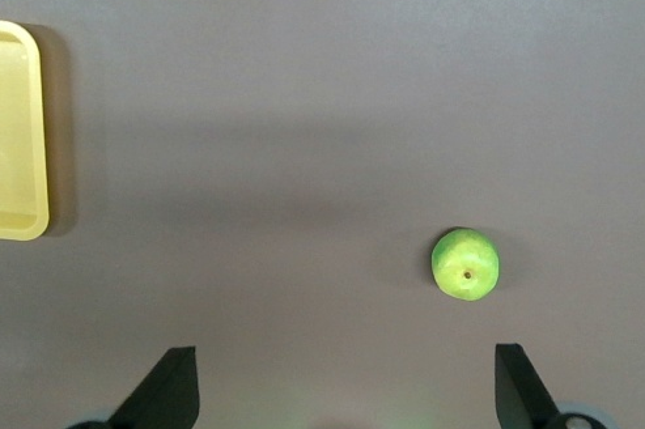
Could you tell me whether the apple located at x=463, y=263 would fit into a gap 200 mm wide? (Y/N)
Y
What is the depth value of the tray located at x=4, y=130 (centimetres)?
Depth: 61.9 cm.
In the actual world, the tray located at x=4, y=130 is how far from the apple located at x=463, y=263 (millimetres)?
Close to 583 mm.
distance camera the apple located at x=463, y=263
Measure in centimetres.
It's roughly 58.6 cm from the lens.
